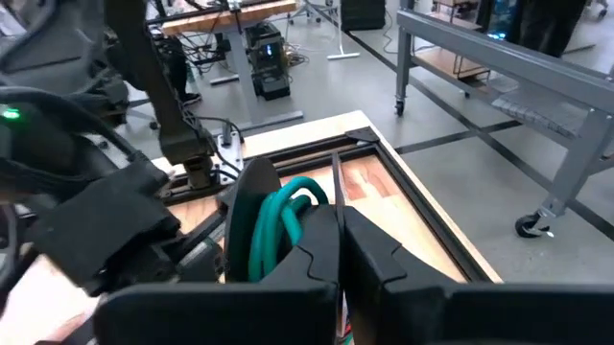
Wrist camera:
Farther one, the spot at column 551, row 214 or the spot at column 114, row 275?
the spot at column 551, row 214
Farther one, the spot at column 368, row 129 or the spot at column 593, row 250?
the spot at column 593, row 250
Farther one, the spot at column 398, row 298 or the spot at column 516, row 130?
the spot at column 516, row 130
What is the distance between the camera and the spot at column 169, row 52 (cm)?
255 centimeters
In the actual world, the spot at column 551, row 214 is how far from the spot at column 398, row 298 (cm)?
158 centimeters
Work out how far the spot at column 169, row 52 is from the spot at column 593, row 250. (in cm)
296 centimeters
Let me check the distance from the spot at column 368, row 129 to the spot at column 516, row 130. (in cm)
177 centimeters
